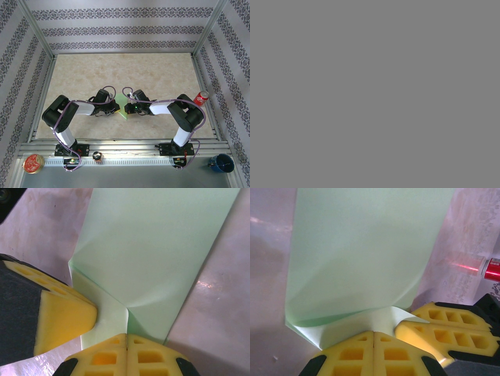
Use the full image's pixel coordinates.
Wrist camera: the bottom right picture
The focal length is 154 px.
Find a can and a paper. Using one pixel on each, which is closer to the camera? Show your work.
Can: at (492, 269), depth ≈ 44.3 cm
Paper: at (363, 254), depth ≈ 7.0 cm
Depths: 7.0 < 44.3
Closer: paper
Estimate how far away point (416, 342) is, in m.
0.100
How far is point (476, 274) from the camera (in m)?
0.389
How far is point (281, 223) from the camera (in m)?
0.043
